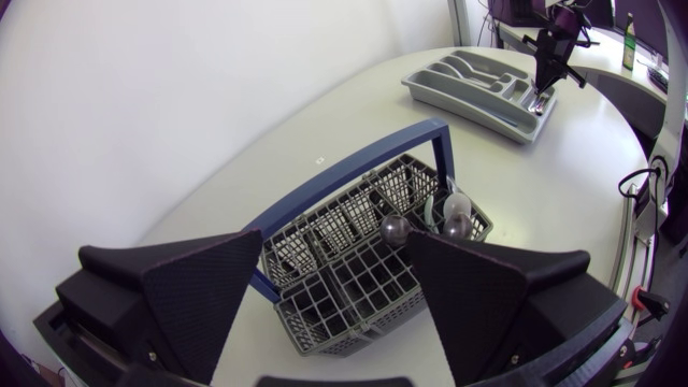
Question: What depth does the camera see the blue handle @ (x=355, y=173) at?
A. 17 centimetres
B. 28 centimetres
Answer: A.

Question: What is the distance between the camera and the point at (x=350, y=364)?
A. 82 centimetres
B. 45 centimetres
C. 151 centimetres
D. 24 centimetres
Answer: D.

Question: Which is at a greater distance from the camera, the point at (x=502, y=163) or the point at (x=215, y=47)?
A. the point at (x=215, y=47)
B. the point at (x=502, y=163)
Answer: A.

